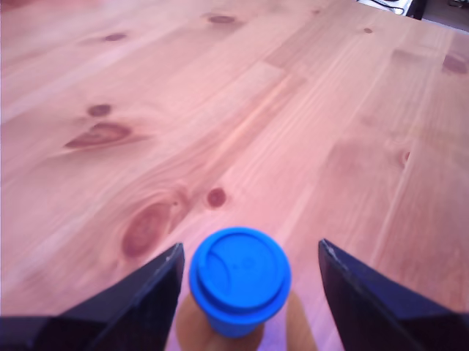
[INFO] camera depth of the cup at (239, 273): 4.4 inches
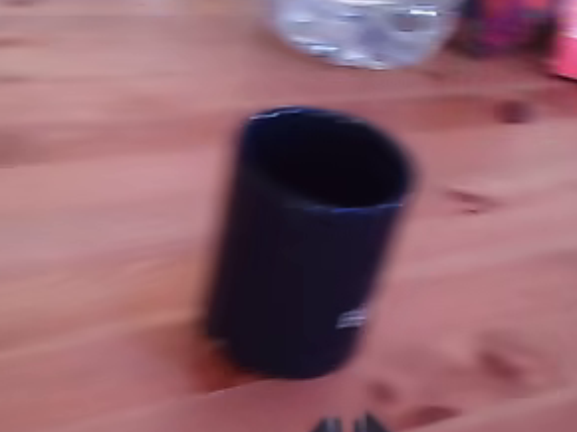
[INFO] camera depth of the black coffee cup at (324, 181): 16.9 inches
